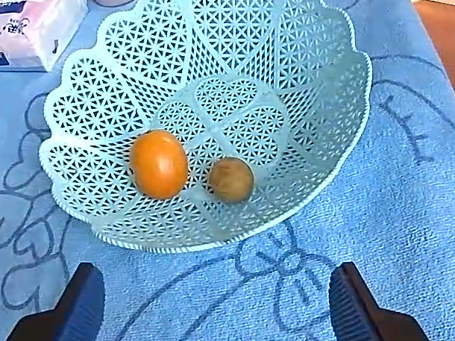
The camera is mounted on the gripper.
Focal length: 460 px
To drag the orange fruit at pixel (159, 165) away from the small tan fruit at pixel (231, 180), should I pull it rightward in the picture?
No

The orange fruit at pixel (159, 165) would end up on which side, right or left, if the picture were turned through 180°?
Right

